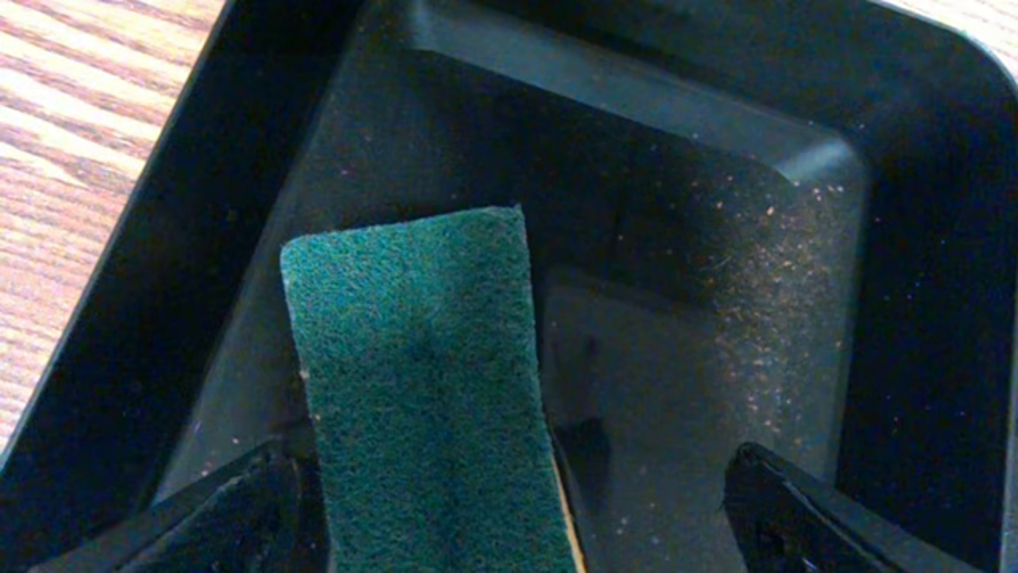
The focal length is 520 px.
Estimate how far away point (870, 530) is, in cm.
6.3
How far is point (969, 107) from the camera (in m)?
0.137
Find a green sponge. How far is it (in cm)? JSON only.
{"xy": [422, 397], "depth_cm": 12.5}
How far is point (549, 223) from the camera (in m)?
0.150
